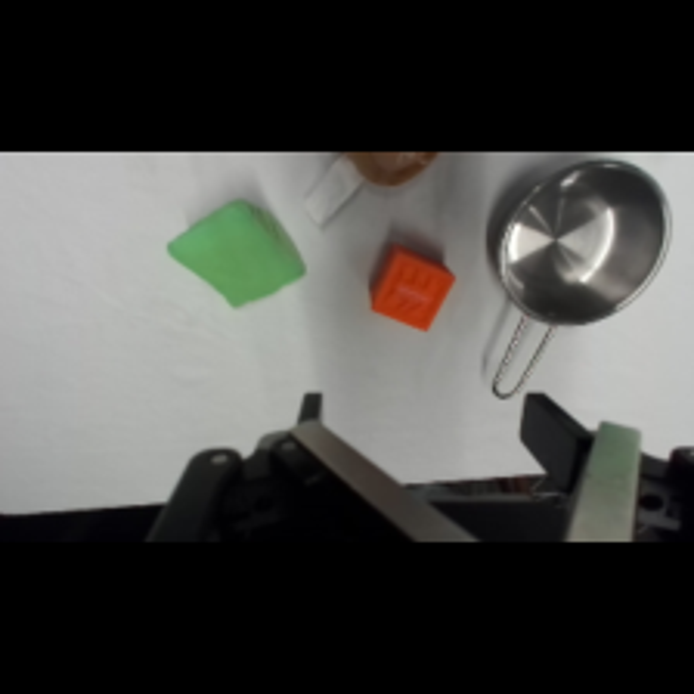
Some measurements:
To drag the grass-green block at (237,252) away from the red cube at (410,286), should I pull it leftward in the picture?
yes

Suppose a camera move to centre the pan at (580,237) is too small. Which side of centre will the pan at (580,237) still be on, left or right?
right

If this image were rotated a full 360 degrees, on which side of the grass-green block at (237,252) would the red cube at (410,286) be, right or left?
right

